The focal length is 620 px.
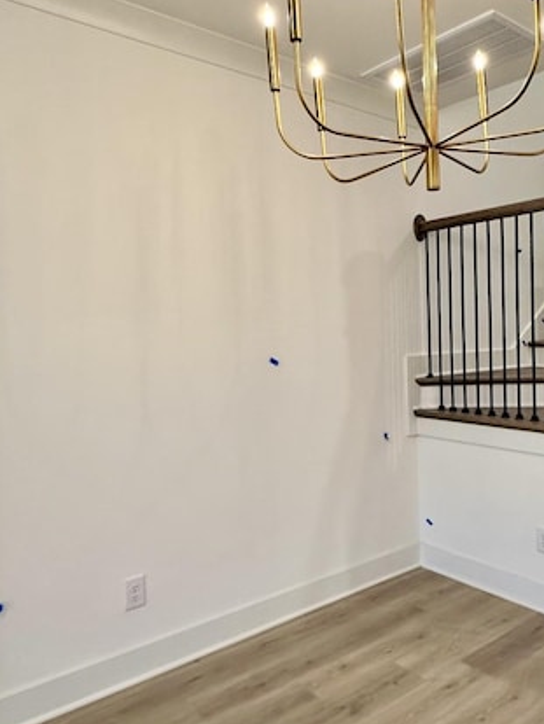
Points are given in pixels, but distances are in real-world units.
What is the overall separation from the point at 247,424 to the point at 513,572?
151 centimetres

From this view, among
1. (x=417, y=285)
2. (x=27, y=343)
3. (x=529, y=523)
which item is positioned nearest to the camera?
(x=27, y=343)

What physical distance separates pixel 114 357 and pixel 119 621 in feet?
3.38

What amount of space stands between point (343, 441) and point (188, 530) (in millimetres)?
907

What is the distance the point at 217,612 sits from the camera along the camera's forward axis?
281 centimetres

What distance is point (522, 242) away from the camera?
4119mm

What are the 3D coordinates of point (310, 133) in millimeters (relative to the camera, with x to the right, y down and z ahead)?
(212, -1144, 3048)

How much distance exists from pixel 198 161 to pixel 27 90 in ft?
2.19

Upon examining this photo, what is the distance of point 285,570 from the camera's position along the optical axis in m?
3.01

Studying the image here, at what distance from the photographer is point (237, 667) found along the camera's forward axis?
2643 millimetres

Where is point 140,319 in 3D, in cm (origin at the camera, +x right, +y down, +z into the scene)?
(-50, -18, 259)

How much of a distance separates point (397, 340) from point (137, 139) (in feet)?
5.56

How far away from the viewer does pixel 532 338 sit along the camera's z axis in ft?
12.0

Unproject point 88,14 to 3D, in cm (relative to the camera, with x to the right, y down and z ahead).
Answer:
(-67, -132, 244)

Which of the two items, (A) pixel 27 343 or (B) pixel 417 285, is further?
(B) pixel 417 285

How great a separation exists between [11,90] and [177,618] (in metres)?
2.13

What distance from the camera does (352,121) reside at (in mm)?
3260

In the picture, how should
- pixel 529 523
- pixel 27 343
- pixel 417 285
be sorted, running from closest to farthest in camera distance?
pixel 27 343
pixel 529 523
pixel 417 285

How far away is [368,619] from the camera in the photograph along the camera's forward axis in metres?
2.92

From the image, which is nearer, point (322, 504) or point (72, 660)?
point (72, 660)

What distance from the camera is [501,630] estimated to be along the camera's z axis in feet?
8.78

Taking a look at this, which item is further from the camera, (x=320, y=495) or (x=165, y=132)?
(x=320, y=495)

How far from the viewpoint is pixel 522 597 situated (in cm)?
290
